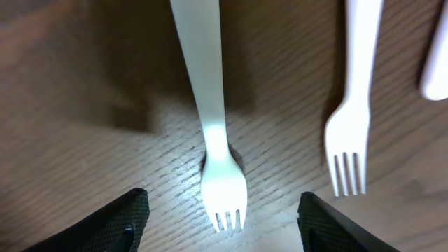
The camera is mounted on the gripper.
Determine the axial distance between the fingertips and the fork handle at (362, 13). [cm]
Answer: ~5.0 centimeters
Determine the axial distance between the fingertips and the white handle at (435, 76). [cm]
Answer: ~5.4 centimeters
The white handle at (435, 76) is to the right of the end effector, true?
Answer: yep
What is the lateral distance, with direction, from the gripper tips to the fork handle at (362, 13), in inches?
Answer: right by 2.7 inches
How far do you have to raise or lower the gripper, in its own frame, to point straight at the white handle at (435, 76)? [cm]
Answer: up by 4.4 centimeters
